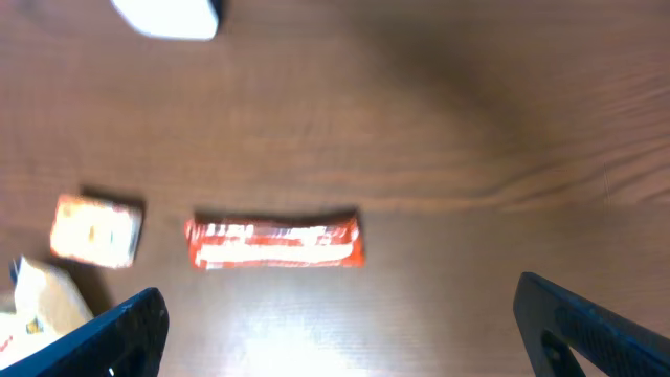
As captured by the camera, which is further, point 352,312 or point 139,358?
point 352,312

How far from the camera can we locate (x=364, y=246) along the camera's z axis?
1.143 feet

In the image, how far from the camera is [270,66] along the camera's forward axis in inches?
14.07

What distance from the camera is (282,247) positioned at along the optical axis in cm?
33.4

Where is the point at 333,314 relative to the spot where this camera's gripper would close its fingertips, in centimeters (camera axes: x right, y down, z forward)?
(0.2, 9.6, 25.2)

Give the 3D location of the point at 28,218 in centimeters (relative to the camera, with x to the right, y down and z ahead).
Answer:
(-32.3, 3.3, 35.8)

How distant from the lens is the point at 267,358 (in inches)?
13.65

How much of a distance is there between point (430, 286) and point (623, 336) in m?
0.298

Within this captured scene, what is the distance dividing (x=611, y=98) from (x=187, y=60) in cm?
44.6

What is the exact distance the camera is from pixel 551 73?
35.0 cm

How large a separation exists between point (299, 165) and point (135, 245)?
189 mm

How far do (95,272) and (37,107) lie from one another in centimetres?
18.9

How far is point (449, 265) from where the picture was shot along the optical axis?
1.133ft

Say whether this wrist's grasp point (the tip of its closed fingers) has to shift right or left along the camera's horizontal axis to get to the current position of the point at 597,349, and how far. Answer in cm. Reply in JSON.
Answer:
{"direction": "right", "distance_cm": 5.1}

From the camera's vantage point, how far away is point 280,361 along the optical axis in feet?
1.136

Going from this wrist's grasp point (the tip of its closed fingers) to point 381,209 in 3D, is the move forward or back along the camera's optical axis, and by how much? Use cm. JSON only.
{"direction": "forward", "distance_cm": 25.4}

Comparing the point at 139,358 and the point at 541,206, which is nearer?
the point at 139,358

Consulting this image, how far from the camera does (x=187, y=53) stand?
0.360m

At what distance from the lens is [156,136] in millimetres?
358

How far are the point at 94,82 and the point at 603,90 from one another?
0.537 m

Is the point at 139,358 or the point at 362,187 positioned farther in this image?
the point at 362,187

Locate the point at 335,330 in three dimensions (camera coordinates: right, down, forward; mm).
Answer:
(4, 146, 346)

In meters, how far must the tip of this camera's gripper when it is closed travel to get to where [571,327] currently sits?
0.056

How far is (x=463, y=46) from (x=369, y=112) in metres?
0.121

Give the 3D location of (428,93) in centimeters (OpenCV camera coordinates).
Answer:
(10.0, -9.7, 35.2)
